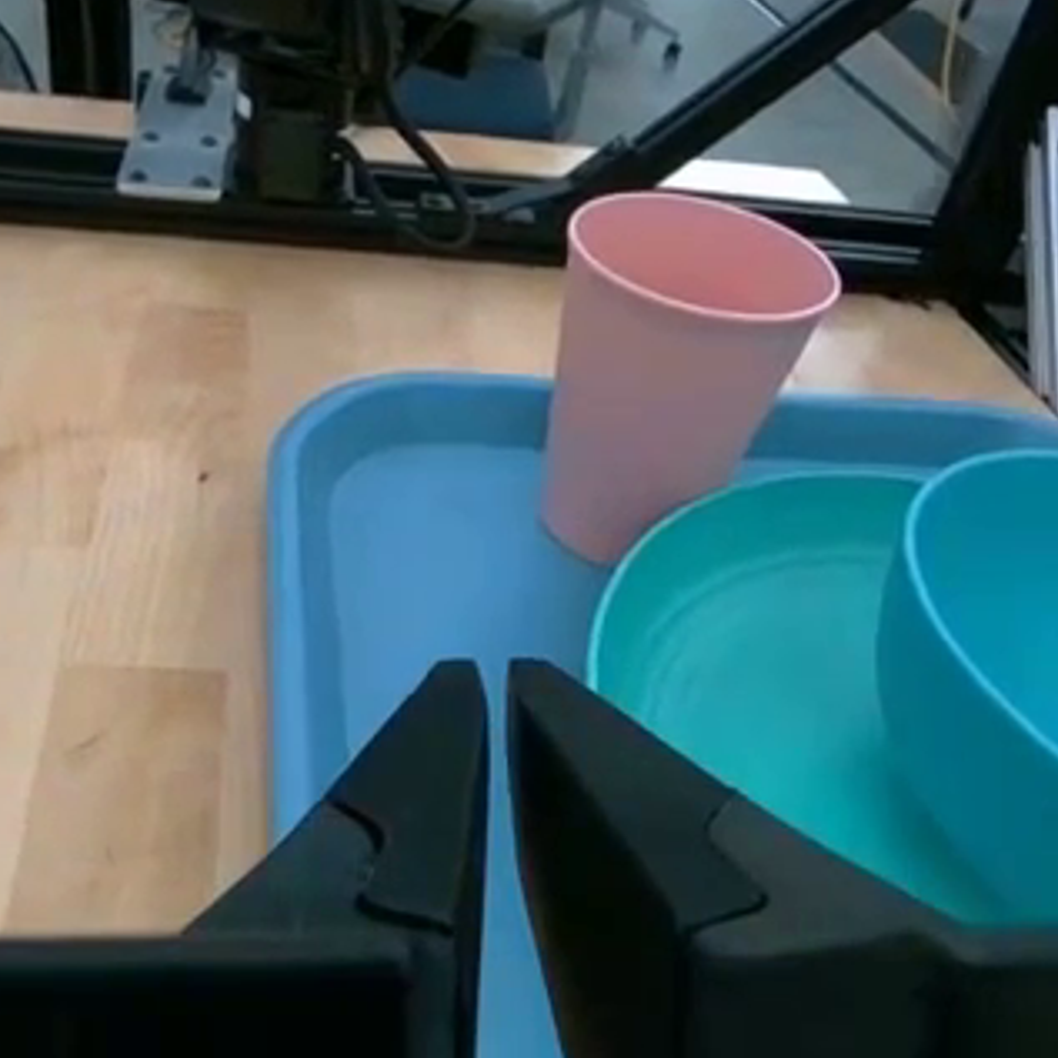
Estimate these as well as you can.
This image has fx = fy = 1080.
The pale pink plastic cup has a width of 69mm.
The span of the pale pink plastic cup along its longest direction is 101mm.
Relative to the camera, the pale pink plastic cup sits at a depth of 327mm.
